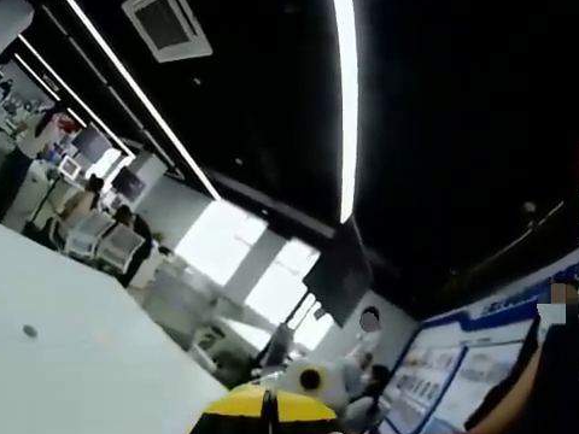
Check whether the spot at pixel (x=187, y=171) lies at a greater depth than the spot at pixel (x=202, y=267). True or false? true
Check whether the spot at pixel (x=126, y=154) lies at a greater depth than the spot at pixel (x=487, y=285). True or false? true
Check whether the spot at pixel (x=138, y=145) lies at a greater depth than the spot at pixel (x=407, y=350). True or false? true
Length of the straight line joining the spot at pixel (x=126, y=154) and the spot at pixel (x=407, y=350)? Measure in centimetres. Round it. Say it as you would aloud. seven hundred eighty-seven centimetres
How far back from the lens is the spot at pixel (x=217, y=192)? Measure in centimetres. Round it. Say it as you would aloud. five hundred eighty-seven centimetres
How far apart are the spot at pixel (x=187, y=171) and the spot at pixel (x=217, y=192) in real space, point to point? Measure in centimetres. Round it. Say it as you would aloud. one hundred eight centimetres
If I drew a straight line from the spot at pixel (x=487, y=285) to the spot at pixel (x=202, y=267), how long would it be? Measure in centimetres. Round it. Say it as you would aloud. five hundred twenty-four centimetres
